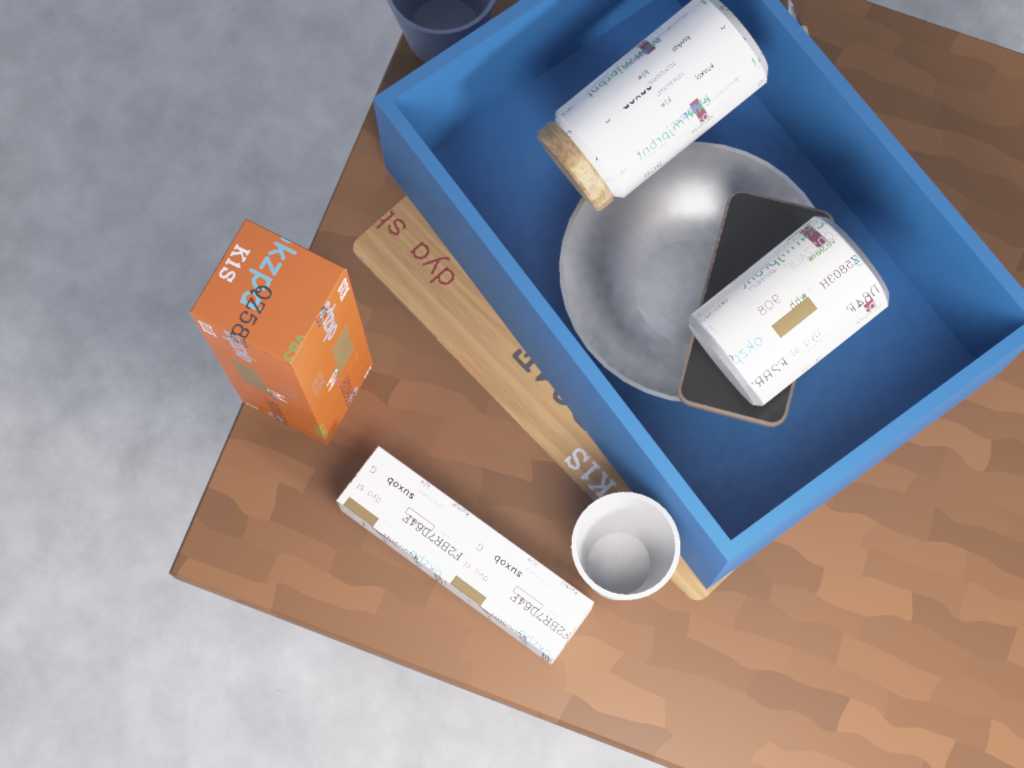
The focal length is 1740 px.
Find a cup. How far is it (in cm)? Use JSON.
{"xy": [625, 546], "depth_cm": 118.1}
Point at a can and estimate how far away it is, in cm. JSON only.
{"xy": [789, 309], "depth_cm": 107.6}
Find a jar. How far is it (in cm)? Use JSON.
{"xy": [654, 102], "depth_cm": 112.5}
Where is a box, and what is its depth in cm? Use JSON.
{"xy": [285, 330], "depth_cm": 100.7}
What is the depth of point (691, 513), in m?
1.07
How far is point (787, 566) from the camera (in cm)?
118.3
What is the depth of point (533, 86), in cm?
127.1
